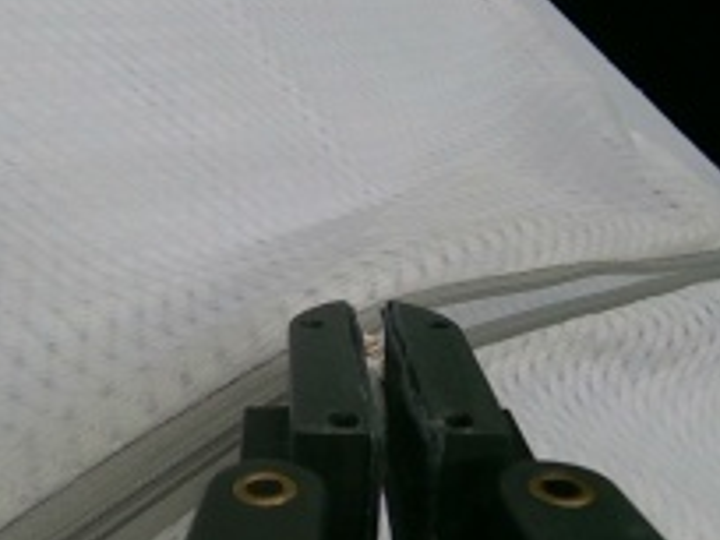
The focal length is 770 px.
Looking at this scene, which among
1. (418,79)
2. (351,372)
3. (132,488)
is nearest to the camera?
(351,372)

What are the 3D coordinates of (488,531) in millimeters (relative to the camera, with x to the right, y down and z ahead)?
(13, 26, 76)

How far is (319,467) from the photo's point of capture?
0.079 metres

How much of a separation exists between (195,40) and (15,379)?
0.147 meters

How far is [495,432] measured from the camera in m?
0.078

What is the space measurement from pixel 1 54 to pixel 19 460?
0.126m

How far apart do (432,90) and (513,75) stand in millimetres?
69

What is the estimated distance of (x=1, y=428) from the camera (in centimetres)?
11.8

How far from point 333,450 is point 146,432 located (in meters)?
0.061

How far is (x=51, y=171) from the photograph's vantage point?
0.582ft

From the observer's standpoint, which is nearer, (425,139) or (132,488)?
(132,488)

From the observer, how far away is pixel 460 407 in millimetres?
82

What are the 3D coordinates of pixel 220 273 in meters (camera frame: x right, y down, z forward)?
(-0.034, 0.001, 0.183)

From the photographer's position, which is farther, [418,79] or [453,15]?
[453,15]

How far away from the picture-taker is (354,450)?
0.079 meters

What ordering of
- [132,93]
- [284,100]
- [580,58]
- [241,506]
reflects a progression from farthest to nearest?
[580,58]
[284,100]
[132,93]
[241,506]

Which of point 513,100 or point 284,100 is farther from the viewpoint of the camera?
point 513,100

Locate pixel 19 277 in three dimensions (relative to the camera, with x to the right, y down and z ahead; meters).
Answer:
(-0.071, 0.001, 0.154)

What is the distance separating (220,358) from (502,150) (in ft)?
0.614

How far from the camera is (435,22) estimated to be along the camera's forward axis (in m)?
0.355

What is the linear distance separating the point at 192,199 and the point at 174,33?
73mm

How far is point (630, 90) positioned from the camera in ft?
1.437

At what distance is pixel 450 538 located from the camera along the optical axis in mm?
78
